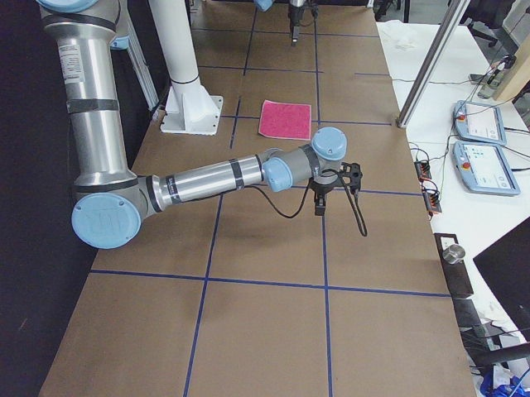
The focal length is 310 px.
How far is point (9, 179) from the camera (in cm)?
76.4
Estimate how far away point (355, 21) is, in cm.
203.9
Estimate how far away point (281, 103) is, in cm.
152.1
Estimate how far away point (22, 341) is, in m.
0.882
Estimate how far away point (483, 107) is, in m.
1.713
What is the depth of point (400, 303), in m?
0.976
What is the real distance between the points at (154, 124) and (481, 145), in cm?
156.9
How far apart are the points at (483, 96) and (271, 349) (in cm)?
177.6
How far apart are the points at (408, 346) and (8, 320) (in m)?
1.124
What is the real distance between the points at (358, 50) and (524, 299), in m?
1.522
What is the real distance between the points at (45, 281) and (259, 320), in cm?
68.0
